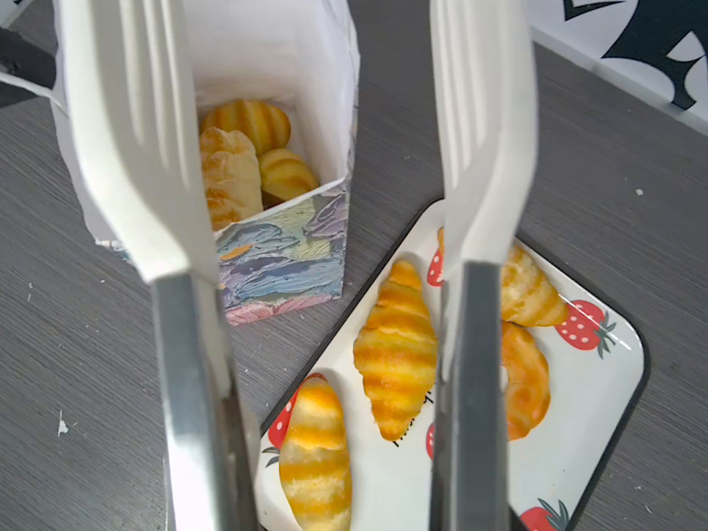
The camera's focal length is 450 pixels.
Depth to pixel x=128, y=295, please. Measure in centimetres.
44.6 cm

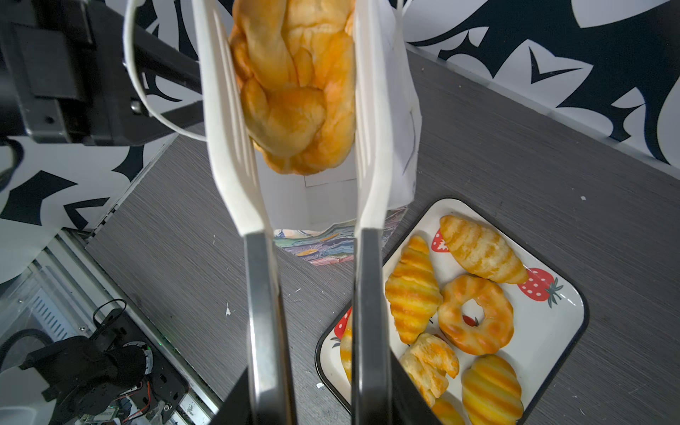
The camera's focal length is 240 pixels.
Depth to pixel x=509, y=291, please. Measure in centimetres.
37.4 cm

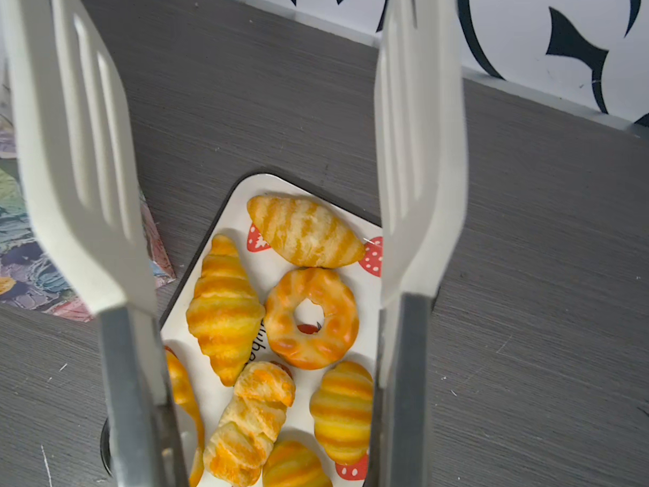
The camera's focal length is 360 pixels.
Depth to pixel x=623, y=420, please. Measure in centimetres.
42.7 cm

